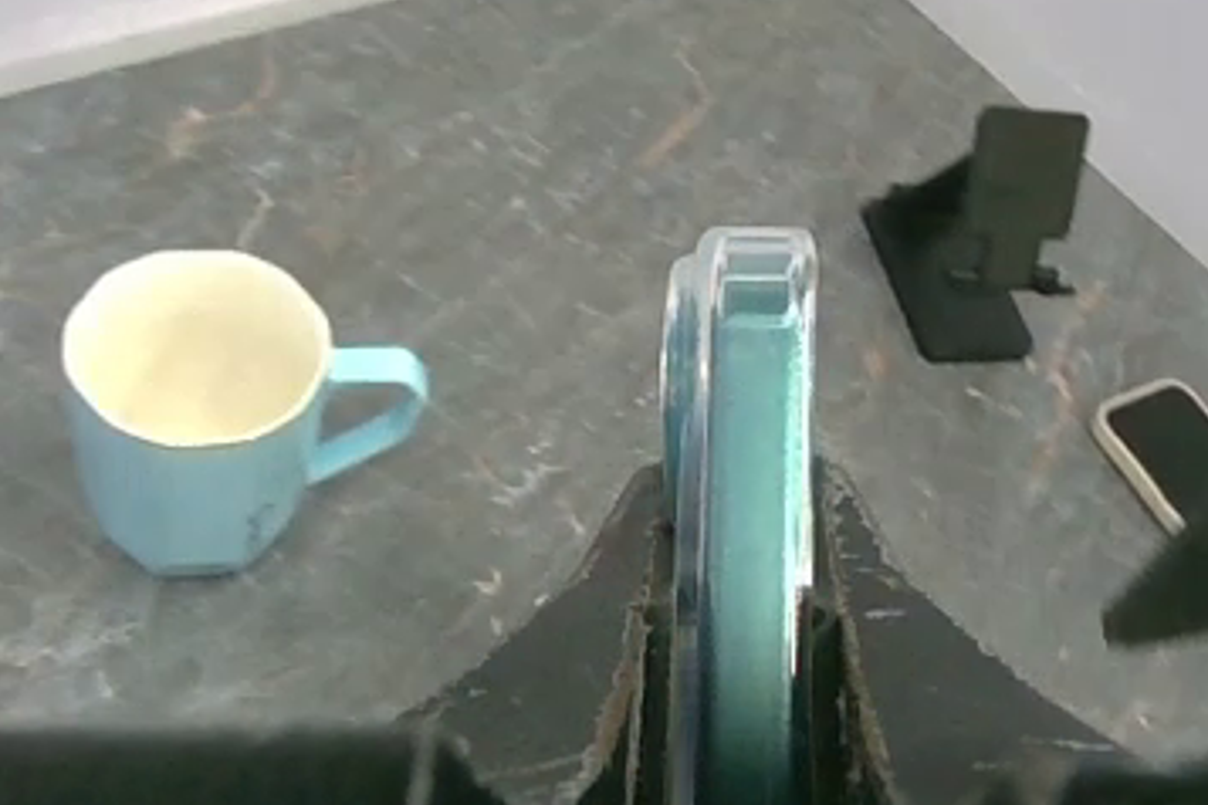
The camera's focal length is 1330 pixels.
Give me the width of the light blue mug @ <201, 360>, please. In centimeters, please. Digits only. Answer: 10.1
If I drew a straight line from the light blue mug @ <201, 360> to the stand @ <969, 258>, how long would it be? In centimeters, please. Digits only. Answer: 38.4
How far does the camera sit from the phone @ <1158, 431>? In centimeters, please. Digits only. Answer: 72.1
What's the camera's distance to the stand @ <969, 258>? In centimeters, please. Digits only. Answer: 68.9
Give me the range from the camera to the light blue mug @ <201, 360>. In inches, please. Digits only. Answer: 17.7
